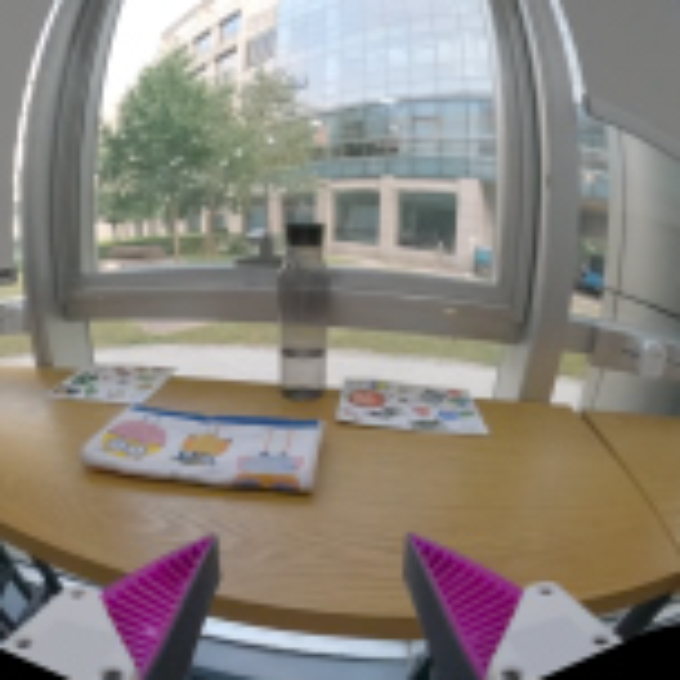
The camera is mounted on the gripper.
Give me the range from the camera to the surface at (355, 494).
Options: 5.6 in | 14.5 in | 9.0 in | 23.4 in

14.5 in

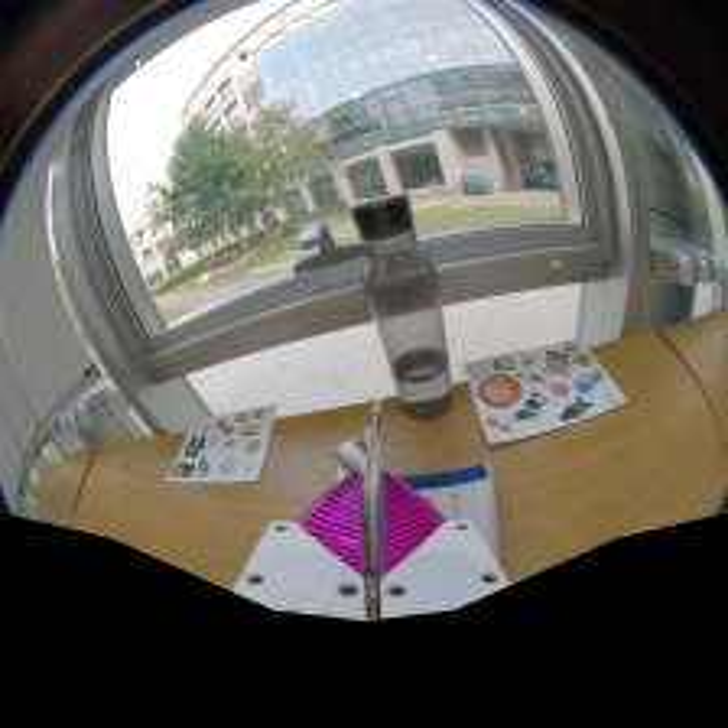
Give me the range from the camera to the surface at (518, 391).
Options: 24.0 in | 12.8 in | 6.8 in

12.8 in

